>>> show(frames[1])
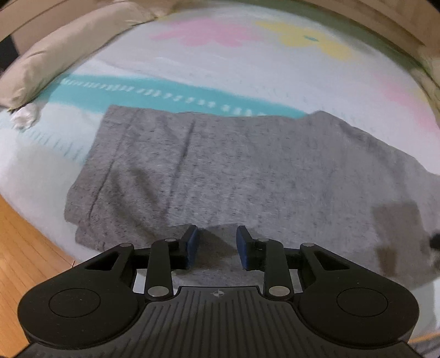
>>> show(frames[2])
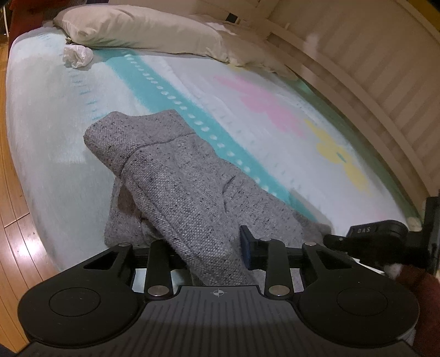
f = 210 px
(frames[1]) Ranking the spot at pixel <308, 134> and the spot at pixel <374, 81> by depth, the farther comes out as the spot at pixel <374, 81>.
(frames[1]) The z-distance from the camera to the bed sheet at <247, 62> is 345 mm.
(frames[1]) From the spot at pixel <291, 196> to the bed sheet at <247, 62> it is 294 mm.
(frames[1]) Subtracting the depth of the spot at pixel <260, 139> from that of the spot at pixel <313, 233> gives -43 mm.
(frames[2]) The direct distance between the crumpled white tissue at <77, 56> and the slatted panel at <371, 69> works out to 1407 mm.
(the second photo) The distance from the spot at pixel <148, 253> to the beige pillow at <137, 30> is 530 mm.
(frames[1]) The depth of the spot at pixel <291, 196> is 189 mm.
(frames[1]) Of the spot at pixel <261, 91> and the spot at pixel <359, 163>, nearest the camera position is the spot at pixel <359, 163>.
